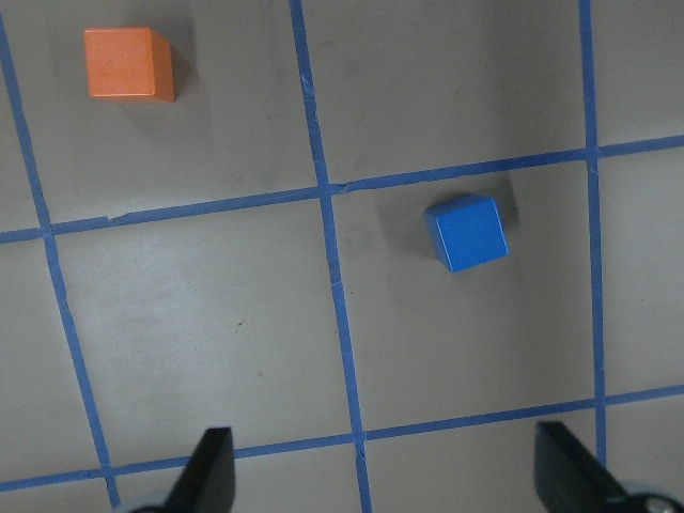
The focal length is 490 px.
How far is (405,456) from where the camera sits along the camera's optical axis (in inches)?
19.18

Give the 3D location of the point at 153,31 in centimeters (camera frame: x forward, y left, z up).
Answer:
(36.7, 14.5, 16.5)

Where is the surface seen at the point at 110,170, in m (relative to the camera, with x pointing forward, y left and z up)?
(0.425, 0.205, 0.071)

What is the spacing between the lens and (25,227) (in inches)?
17.00

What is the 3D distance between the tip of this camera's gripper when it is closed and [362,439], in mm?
345

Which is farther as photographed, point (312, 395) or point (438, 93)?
point (312, 395)

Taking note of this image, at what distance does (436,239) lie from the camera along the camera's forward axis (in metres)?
0.42

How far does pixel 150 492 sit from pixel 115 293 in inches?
8.00

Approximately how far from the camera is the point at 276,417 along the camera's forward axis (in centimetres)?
47.4

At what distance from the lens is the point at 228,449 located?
138 mm

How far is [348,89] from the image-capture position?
0.42 metres

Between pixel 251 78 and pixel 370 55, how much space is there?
10.1 cm

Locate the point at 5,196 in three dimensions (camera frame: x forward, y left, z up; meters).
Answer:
(0.426, 0.297, 0.049)

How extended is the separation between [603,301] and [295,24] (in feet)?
1.22

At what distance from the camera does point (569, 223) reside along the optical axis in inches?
17.63

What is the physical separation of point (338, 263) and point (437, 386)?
15.4cm

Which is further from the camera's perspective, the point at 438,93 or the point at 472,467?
the point at 472,467

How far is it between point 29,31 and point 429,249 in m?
0.38

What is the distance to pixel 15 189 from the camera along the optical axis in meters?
0.42

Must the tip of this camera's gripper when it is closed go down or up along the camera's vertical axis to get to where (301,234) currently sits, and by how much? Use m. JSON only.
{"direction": "up", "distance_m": 0.077}

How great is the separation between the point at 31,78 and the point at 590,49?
1.545 ft

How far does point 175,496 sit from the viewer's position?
110mm

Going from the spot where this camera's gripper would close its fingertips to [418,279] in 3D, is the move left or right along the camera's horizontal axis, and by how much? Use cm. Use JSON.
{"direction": "right", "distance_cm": 5.3}

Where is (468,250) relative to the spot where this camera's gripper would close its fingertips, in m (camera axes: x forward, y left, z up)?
(0.238, -0.086, 0.062)

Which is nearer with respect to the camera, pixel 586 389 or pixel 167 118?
pixel 167 118
